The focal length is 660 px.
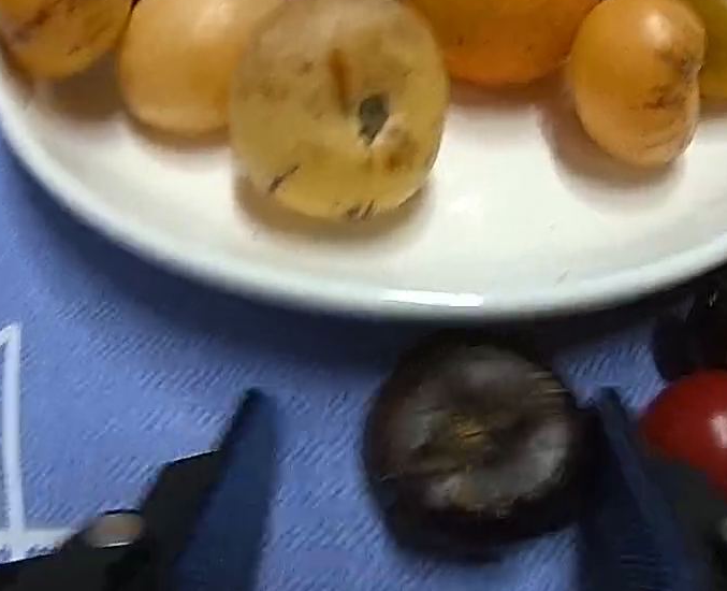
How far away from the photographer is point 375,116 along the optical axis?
11.8 cm

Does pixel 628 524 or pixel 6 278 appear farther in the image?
pixel 6 278

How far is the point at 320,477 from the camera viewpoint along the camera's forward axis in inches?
4.89

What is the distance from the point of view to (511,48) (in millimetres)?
141

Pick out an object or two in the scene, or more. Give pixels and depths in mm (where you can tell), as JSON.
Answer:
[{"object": "red tomato", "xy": [710, 432], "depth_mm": 99}, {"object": "white plate", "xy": [539, 277]}, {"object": "dark brown fruit", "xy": [481, 444], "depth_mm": 106}]

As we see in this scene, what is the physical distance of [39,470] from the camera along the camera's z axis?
0.405 feet

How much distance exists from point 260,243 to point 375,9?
0.05 m

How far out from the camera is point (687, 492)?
0.08m

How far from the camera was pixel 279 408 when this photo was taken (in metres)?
0.13

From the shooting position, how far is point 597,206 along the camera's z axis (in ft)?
0.48

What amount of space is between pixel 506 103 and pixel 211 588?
5.17 inches

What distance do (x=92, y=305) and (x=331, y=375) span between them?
5.7 centimetres

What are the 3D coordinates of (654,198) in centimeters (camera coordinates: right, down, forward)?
(6.9, -2.2, 14.5)

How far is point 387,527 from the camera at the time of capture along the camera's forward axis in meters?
0.12

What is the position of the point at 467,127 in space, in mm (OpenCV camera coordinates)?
(25, -41, 158)

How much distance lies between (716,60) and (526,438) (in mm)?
108

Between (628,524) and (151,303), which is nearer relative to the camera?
(628,524)

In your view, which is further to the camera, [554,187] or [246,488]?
[554,187]
